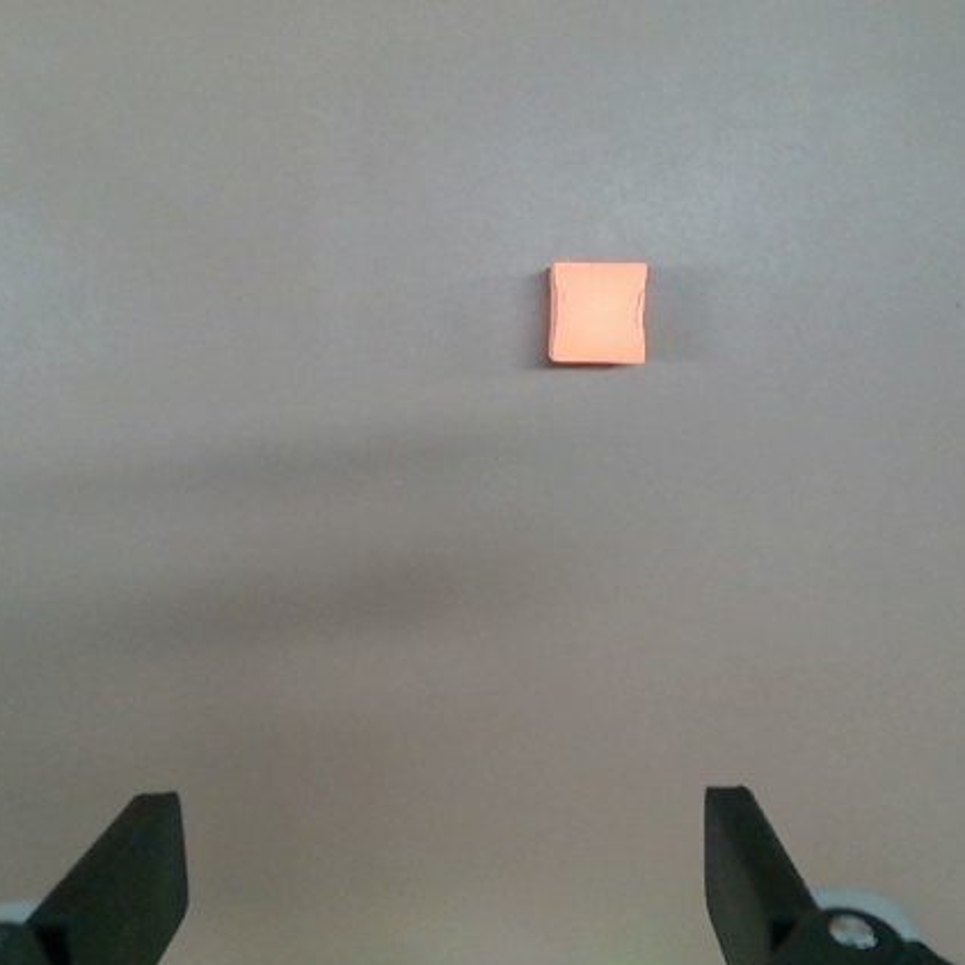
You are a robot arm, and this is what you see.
In the plane perpendicular to the gripper's axis, the tool must move to align with the orange block by 7 cm right and 13 cm up.
The forward distance from the fingertips along the gripper's pointing direction to the orange block is 42 cm.
